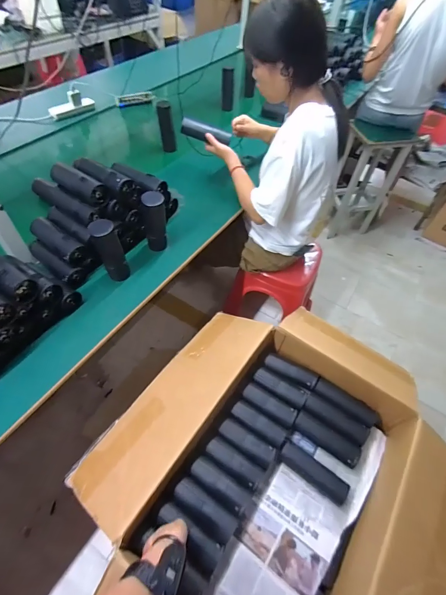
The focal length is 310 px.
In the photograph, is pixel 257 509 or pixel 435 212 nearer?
pixel 257 509

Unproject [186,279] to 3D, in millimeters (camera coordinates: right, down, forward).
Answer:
(-191, -93, 1617)

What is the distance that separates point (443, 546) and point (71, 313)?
92.6 centimetres

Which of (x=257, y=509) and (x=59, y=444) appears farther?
(x=59, y=444)

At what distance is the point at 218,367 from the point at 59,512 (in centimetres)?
89.3

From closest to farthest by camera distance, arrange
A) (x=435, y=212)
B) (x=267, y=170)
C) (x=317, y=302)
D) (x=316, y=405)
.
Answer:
(x=316, y=405) < (x=267, y=170) < (x=317, y=302) < (x=435, y=212)

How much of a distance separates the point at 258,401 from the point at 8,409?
0.540 metres

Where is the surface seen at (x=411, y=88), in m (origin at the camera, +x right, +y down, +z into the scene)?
(0.878, -0.970, 1.446)

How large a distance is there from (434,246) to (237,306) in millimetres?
1385

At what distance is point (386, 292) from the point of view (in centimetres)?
185.1

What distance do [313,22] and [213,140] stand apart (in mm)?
394

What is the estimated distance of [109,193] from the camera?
0.744m

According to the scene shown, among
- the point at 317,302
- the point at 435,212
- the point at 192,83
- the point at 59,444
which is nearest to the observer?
the point at 59,444

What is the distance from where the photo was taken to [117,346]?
143.9 cm

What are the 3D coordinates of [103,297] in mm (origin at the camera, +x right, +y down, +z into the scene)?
(-297, -1, 771)

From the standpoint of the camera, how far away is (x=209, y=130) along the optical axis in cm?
101.4

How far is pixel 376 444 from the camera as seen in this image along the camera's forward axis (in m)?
0.793

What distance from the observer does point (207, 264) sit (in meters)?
1.583

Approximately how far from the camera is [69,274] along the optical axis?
2.406 ft

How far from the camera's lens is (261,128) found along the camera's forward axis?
105.4 cm

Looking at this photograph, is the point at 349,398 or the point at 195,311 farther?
the point at 195,311

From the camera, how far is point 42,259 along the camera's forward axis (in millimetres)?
763

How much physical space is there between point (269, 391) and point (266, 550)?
32.9cm
